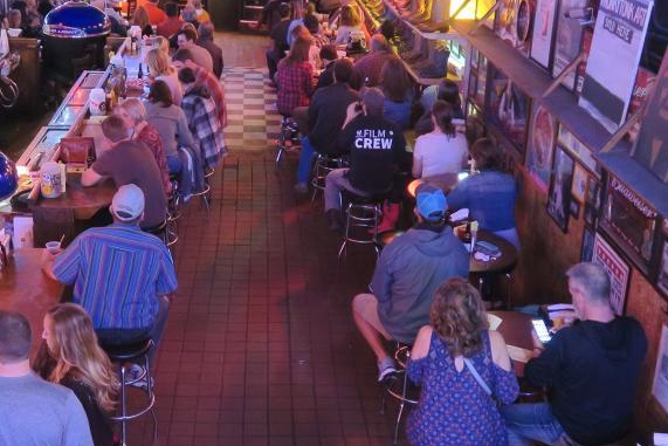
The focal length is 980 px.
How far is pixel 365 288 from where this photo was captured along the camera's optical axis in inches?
324

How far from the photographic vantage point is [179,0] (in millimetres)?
18801

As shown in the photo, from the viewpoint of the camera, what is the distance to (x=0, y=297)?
18.6 ft

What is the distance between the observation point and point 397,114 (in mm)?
9501

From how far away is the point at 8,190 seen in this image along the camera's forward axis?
4130 millimetres

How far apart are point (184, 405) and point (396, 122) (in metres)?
3.94

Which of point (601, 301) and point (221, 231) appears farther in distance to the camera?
point (221, 231)

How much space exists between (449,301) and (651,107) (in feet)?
4.36

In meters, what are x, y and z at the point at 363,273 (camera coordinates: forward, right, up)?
(8.51, 0.24, -0.43)

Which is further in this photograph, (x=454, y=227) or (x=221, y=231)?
(x=221, y=231)

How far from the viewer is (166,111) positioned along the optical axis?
8.63 metres

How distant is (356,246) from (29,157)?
3028 millimetres

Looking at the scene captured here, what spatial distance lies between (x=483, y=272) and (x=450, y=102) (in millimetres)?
2377

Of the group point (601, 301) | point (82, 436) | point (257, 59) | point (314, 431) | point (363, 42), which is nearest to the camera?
point (82, 436)

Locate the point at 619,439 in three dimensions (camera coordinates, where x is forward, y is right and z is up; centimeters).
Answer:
(500, 139, -106)

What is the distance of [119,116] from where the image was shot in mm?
7380

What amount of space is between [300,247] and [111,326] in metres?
3.60

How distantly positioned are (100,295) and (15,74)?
813 centimetres

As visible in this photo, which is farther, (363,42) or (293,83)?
(363,42)

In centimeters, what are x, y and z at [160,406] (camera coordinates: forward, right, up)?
(637, -113, -120)

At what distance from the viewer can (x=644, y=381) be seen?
17.2 feet

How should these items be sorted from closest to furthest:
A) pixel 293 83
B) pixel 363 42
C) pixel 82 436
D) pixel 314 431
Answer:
1. pixel 82 436
2. pixel 314 431
3. pixel 293 83
4. pixel 363 42

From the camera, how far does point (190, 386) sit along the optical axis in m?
6.61
